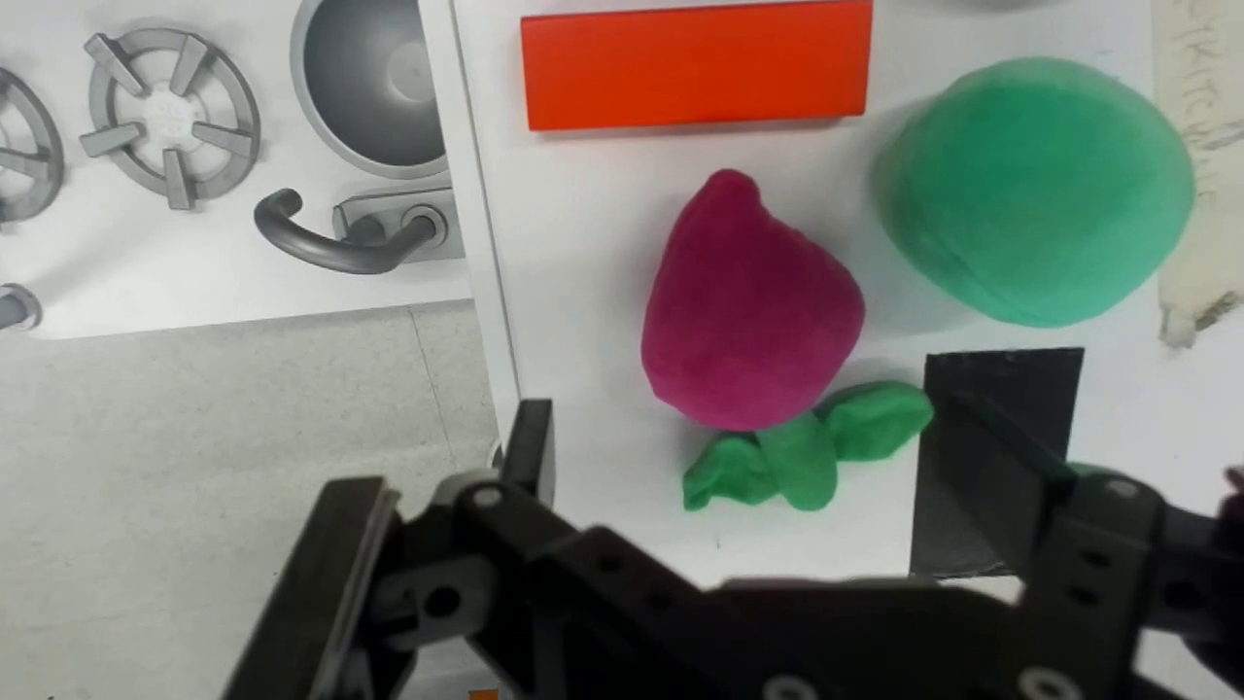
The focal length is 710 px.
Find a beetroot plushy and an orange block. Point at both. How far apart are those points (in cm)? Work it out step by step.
Beetroot plushy: at (753, 322), depth ≈ 18.5 cm
Orange block: at (741, 61), depth ≈ 18.9 cm
Gap in the image plane ≈ 6.9 cm
Depth gap = 18.9 − 18.5 = 0.4 cm
Total distance = √(gap in the image plane² + depth gap²) = √(6.9² + 0.4²) = 6.9 cm
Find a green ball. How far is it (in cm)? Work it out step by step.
Position in the image: (1034, 183)
Edge pixels: (935, 100), (1144, 281)
Apparent size = √((1144 − 935)² + (281 − 100)²) = 276 px
Physical size ≈ 6.4 cm
Distance = focal length × physical size ÷ apparent size = 710 × 6.4 ÷ 276 = 16.5 cm
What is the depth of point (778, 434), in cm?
22.0
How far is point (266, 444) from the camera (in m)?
1.190
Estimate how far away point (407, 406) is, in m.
1.150
